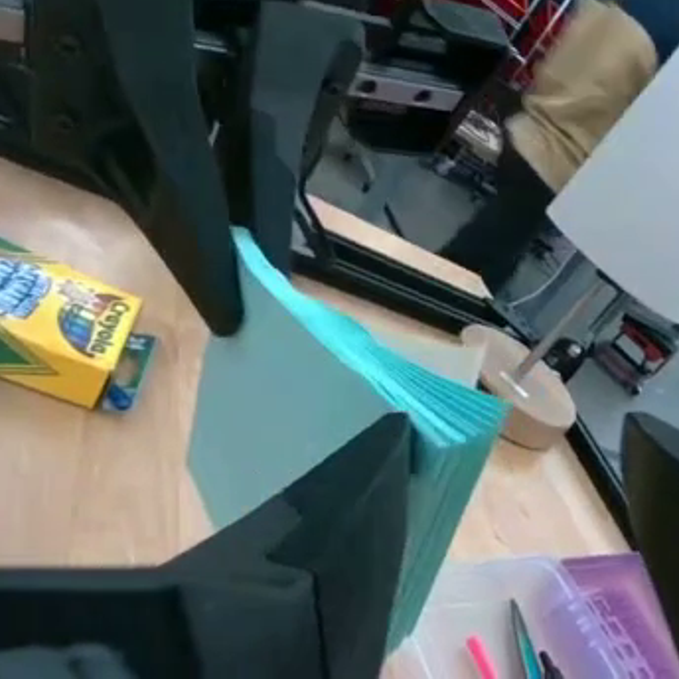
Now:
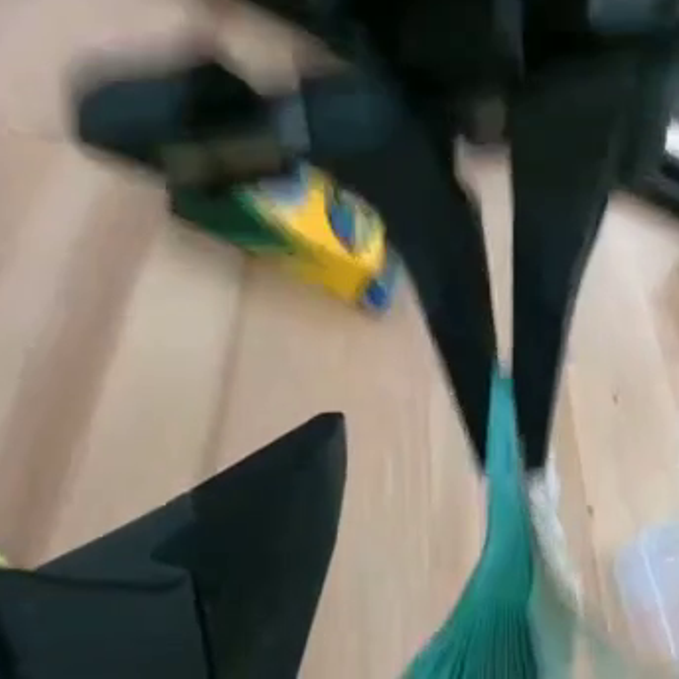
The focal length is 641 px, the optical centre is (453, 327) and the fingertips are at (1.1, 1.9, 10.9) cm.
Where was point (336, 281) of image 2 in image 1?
[71, 388]
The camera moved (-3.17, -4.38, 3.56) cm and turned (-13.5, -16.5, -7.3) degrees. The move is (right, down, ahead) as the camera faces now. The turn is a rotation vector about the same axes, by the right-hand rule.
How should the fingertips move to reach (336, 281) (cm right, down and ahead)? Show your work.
Match in image 1: (71, 388)
Lens distortion: small
With the camera's turn undone = (71, 388) rotated by (13.5, 16.5, 7.3) degrees = (292, 204)
Parallax in y = 204 - 281 = -77 px
Pixels from centre = 204 - 327 = -123 px
Depth = (focal length · move down - pixels from centre · move ahead) / parallax = (641 · (-4.38) - (-123) · 3.56) / (-77) = (-2807.58 - (-437.88)) / (-77) = -2369.7 / (-77) = 30.8 cm
Right of the camera = (x - centre x) · depth / focal length = (336 - 453) · 30.8 / 641 = -5.6 cm
Down from the camera = (y - centre y) · depth / focal length = (281 - 327) · 30.8 / 641 = -2.2 cm
Offset = (right, down, depth) - fingertips = (-5.6, -2.2, 30.8) - (1.1, 1.9, 10.9) = (-6.7, -4.1, 19.9) cm
Is that point where the fingertips would close? no
